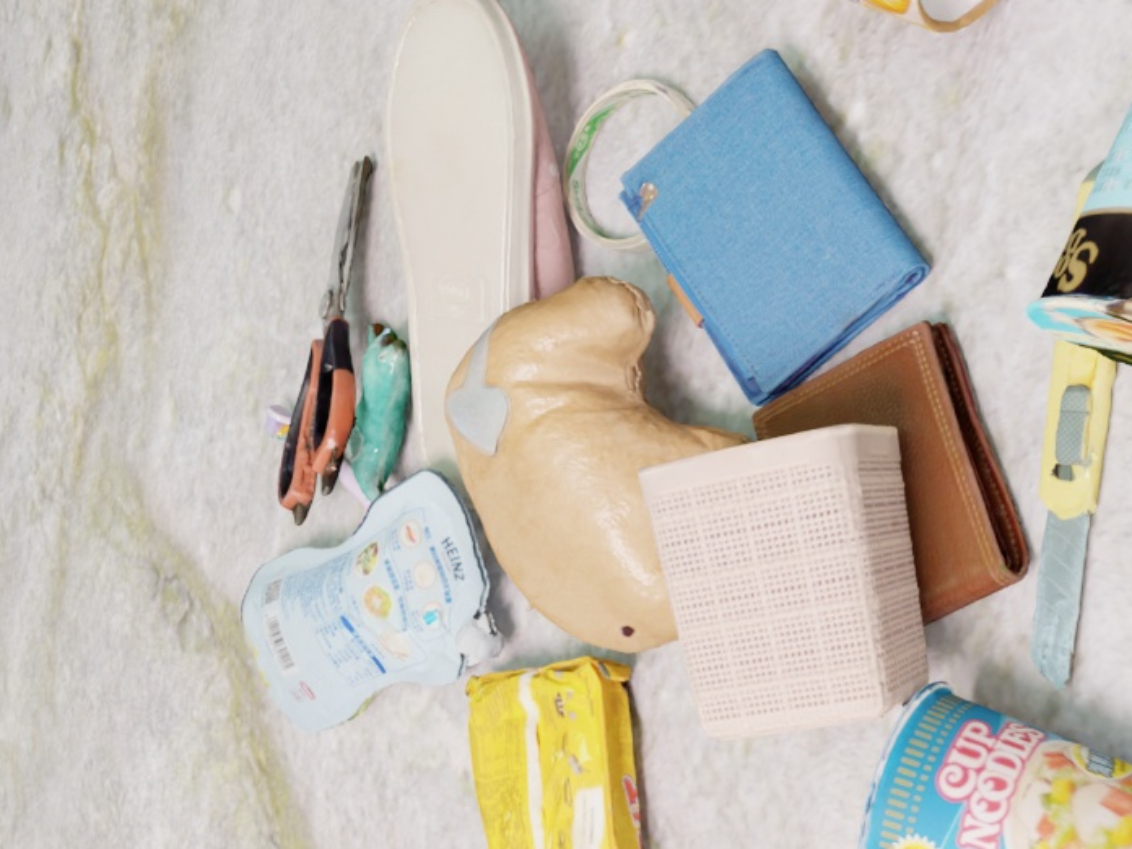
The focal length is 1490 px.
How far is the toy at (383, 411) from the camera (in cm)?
84.8
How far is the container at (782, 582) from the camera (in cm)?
59.9
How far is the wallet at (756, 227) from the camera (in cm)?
68.5
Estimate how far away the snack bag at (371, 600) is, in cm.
83.5
